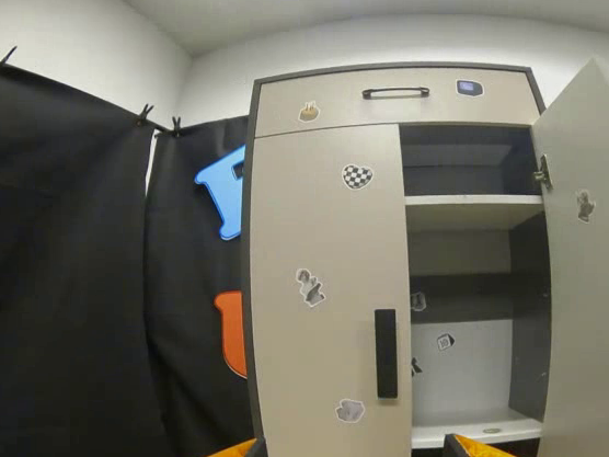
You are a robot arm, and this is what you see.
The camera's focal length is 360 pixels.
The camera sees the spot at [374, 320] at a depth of 48.3 centimeters.
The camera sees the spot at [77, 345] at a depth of 76.3 centimeters.
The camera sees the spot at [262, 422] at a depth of 48.9 centimeters.
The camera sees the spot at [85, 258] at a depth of 85.8 centimeters.
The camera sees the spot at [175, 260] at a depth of 110.3 centimeters.
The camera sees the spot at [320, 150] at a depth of 55.9 centimeters.
